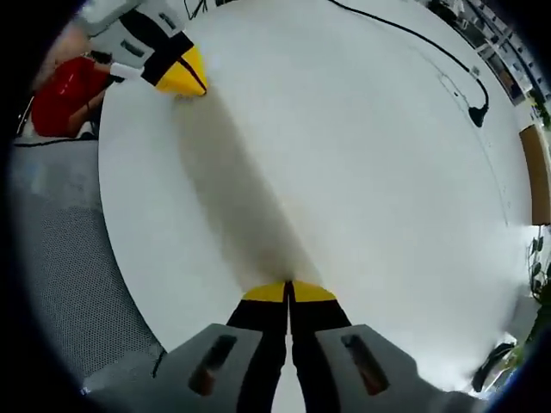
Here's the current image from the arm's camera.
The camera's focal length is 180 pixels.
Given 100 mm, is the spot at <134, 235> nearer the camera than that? No.
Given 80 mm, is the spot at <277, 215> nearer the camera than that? No.
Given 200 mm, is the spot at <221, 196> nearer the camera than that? Yes.
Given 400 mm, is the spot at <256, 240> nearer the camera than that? Yes.
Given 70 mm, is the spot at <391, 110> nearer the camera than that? No.
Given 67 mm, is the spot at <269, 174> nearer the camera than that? No.
